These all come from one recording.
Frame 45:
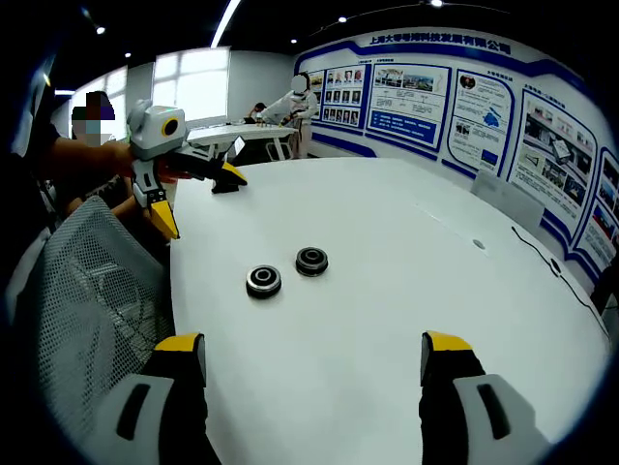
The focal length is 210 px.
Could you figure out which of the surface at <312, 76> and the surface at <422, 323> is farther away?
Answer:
the surface at <312, 76>
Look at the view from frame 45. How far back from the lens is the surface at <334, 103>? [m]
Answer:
2.79 m
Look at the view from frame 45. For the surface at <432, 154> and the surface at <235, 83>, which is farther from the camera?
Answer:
the surface at <235, 83>
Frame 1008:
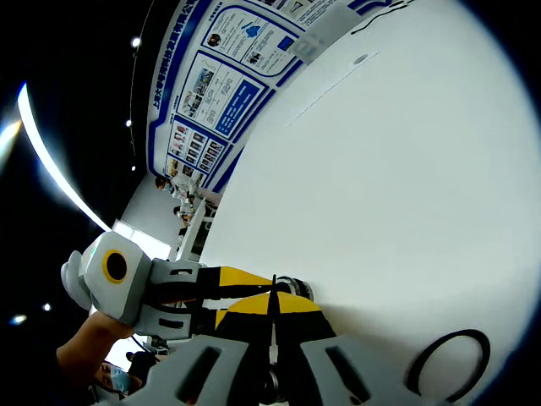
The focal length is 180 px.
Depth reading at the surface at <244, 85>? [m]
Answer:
1.79 m
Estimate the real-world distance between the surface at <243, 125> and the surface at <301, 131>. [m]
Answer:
2.35 m
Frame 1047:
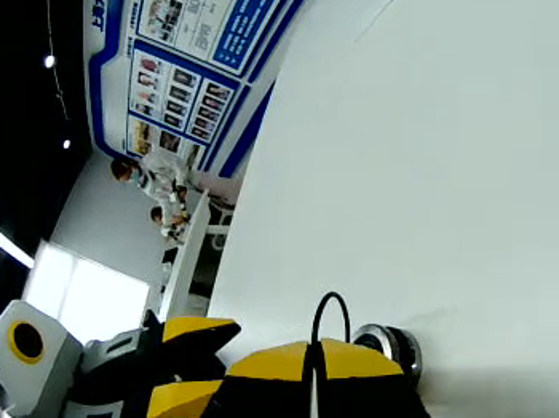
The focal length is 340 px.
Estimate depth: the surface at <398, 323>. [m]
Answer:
0.16 m
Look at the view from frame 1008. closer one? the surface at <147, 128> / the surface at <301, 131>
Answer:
the surface at <301, 131>
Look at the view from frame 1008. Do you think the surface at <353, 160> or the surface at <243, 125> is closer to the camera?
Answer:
the surface at <353, 160>
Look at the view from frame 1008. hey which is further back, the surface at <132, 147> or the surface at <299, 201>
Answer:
the surface at <132, 147>
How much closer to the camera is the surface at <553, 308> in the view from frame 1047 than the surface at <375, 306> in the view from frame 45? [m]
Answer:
0.15 m
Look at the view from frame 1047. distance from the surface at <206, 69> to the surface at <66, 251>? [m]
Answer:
2.89 m
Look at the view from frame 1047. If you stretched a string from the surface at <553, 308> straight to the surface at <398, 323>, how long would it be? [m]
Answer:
0.09 m
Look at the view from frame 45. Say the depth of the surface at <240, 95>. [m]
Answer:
3.10 m
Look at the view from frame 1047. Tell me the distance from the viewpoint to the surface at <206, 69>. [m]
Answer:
2.67 m
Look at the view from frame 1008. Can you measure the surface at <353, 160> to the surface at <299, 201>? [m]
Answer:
0.08 m
